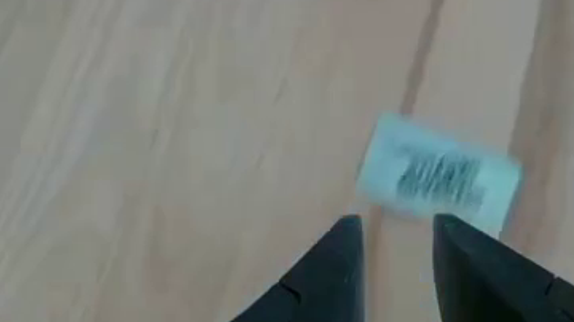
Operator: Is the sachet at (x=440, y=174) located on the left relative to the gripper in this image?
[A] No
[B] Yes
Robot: A
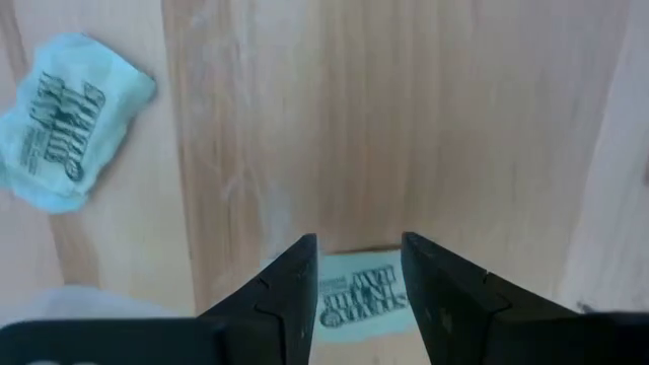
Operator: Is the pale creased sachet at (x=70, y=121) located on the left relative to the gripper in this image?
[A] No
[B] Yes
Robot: B
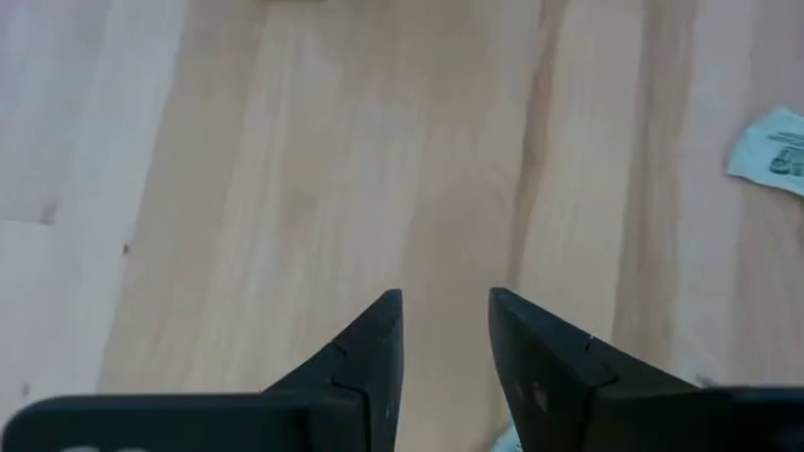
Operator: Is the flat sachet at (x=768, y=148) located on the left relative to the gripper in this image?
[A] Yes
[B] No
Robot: B
